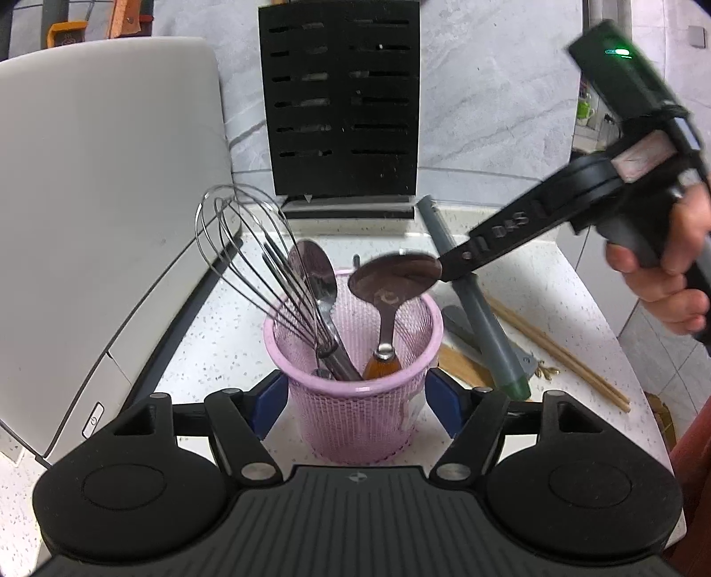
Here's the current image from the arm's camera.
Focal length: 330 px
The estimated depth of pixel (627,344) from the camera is 111.2 centimeters.
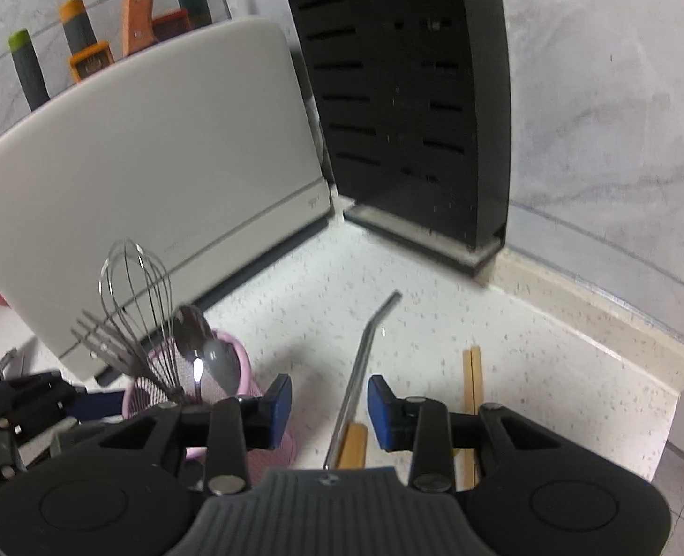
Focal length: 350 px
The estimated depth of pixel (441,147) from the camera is 22.0 centimeters.
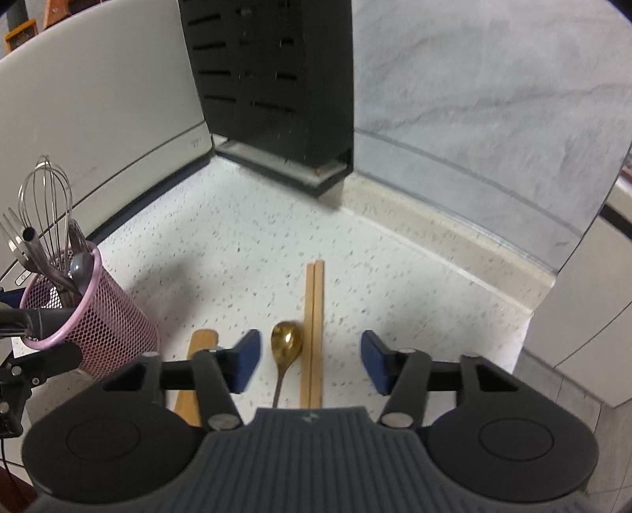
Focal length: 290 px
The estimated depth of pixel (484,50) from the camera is 12.1 centimeters.
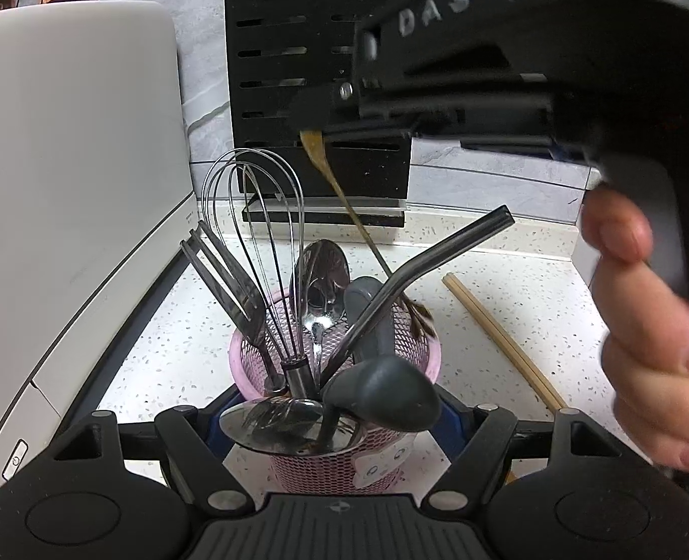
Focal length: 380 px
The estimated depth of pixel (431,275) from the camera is 35.8 centimeters.
